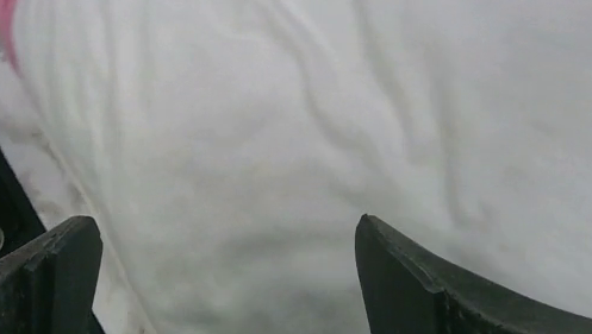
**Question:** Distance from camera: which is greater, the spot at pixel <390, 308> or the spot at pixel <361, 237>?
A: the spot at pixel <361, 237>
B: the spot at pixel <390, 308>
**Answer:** A

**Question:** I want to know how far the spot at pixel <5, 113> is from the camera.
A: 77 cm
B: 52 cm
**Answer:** B

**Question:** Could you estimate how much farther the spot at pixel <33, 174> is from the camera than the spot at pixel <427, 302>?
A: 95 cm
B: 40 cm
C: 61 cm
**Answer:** B

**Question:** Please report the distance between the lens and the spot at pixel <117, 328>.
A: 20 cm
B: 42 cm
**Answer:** B

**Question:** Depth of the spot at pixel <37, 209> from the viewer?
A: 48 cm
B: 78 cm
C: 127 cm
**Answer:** A

